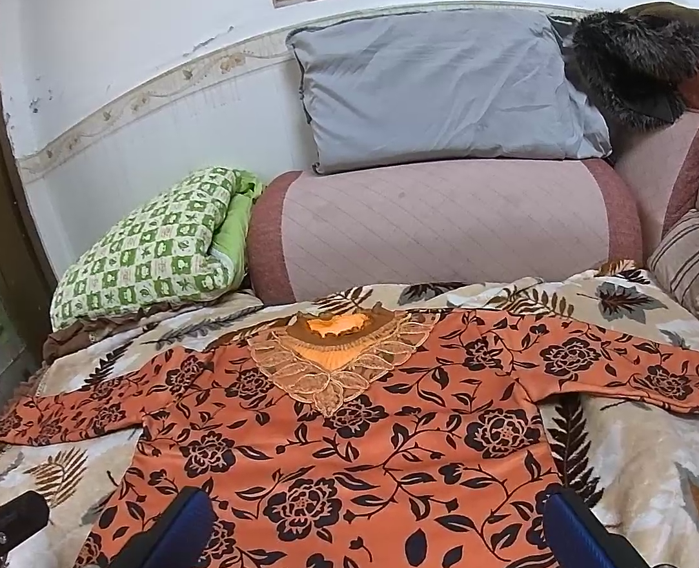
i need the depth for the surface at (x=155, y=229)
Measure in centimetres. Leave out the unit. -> 74.7
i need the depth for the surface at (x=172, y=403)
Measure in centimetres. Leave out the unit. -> 49.1
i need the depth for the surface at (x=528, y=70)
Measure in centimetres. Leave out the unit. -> 69.7
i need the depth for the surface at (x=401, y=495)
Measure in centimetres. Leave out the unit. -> 30.7
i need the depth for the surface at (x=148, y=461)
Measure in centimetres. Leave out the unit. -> 39.8
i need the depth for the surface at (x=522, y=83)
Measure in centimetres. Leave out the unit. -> 70.6
